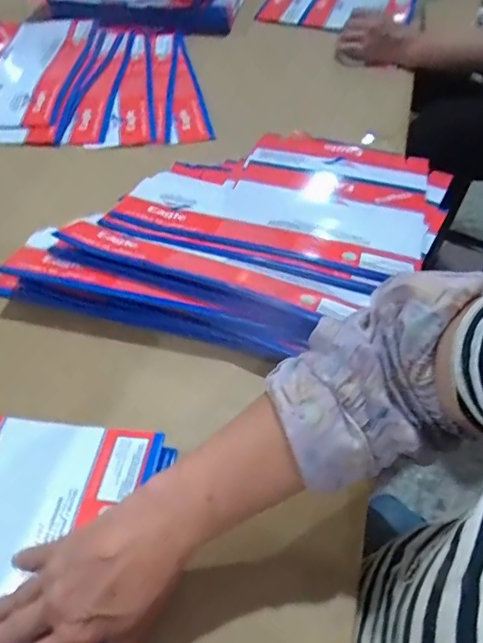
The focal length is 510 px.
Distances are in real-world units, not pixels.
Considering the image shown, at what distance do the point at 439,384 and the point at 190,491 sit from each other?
6.39 inches

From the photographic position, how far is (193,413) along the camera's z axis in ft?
1.739

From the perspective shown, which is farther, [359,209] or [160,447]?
[359,209]

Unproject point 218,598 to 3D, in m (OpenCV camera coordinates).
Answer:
(-0.017, 0.204, 0.359)

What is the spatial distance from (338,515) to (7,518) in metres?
0.266

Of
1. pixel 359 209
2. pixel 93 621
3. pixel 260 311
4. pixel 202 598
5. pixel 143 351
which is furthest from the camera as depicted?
pixel 359 209

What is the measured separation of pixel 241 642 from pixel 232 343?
0.847 feet

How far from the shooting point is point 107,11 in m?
0.998

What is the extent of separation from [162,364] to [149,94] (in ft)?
1.644

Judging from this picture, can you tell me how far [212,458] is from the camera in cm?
32.1

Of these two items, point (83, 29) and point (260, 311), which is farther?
point (83, 29)

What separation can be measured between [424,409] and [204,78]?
3.513ft

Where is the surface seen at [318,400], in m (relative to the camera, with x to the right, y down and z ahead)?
(0.048, 0.050, 0.316)

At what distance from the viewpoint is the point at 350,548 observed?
38.5 cm

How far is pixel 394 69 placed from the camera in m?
0.881

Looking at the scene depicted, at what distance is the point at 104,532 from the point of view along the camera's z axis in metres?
0.306

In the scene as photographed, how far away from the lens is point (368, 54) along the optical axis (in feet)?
2.938

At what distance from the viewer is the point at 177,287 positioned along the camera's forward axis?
0.503 meters

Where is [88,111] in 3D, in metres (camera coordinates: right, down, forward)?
(-0.233, -0.317, 0.778)

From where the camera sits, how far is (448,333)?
0.296m

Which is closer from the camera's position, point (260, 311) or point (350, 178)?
point (260, 311)

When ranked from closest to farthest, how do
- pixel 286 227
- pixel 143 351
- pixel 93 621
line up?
1. pixel 93 621
2. pixel 143 351
3. pixel 286 227

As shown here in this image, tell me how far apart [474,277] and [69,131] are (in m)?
0.631
